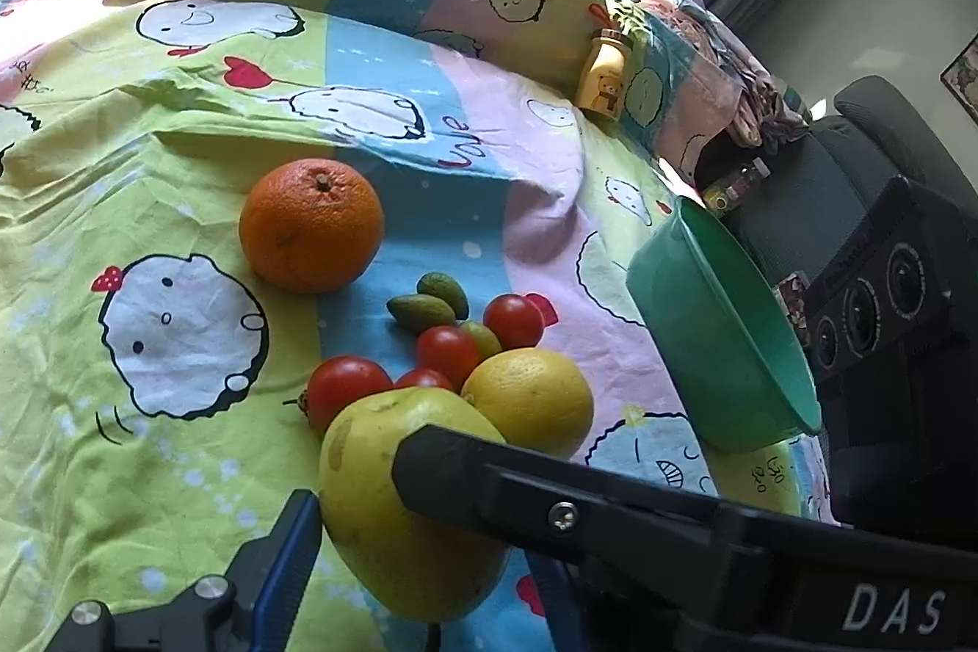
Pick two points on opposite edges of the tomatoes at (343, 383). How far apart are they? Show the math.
Real size ≈ 3.2 cm
Edge pixels: (305, 408), (376, 363)
Size in the image = sqrt((376 - 305)^2 + (408 - 363)^2) = 84 px
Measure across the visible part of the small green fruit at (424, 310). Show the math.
Real size ≈ 2.6 cm
Edge pixels: (394, 319), (447, 304)
Size in the image = sqrt((447 - 394)^2 + (319 - 304)^2) = 55 px
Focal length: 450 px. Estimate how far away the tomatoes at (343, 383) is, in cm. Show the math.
Distance from the camera = focal length * real size / size in the image = 450 * 3.2 / 84 = 17.1 cm
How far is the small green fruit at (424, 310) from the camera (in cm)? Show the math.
Distance from the camera = focal length * real size / size in the image = 450 * 2.6 / 55 = 21.3 cm
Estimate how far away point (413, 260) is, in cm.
24.4
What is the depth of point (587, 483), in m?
0.076
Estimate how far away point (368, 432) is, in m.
0.107
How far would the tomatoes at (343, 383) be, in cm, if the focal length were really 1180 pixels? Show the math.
Distance from the camera = focal length * real size / size in the image = 1180 * 3.2 / 84 = 45.0 cm
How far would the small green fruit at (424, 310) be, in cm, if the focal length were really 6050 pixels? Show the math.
Distance from the camera = focal length * real size / size in the image = 6050 * 2.6 / 55 = 286.0 cm
